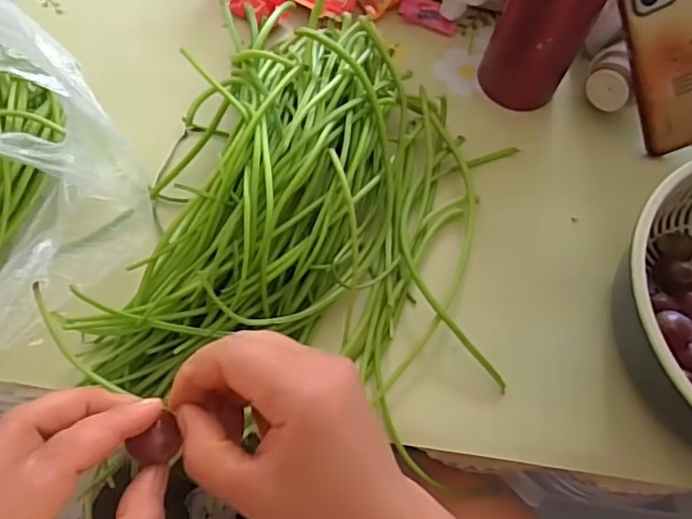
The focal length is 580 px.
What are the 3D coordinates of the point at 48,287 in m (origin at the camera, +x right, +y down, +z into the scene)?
(-0.198, 0.019, 0.379)

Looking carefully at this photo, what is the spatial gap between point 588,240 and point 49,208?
400 millimetres

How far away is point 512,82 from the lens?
0.48 metres

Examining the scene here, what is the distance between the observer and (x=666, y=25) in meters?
0.44

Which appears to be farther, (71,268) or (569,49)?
(569,49)

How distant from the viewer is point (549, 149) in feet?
1.63

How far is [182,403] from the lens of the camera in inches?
10.17

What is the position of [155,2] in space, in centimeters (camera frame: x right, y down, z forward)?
(-17.6, -23.6, 53.1)

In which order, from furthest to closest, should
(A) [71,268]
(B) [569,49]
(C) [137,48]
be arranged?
(C) [137,48] → (B) [569,49] → (A) [71,268]

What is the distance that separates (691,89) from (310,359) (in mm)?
398

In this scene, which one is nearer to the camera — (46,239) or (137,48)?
(46,239)

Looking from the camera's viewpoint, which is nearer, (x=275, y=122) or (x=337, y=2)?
(x=275, y=122)

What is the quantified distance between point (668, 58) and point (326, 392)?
0.40 meters

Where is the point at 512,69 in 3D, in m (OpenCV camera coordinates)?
(0.133, -0.153, 0.471)

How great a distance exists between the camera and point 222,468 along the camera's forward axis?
0.775 ft

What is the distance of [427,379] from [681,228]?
0.24 meters

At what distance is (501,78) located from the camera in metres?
0.48

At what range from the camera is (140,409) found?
0.802ft

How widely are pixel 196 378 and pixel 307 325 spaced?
14.8 centimetres

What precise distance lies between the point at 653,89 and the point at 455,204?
185mm

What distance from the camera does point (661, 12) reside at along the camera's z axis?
0.44 metres

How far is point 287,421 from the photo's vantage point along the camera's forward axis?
0.23 m

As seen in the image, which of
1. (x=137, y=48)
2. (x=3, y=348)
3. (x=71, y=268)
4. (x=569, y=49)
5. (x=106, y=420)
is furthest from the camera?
(x=137, y=48)
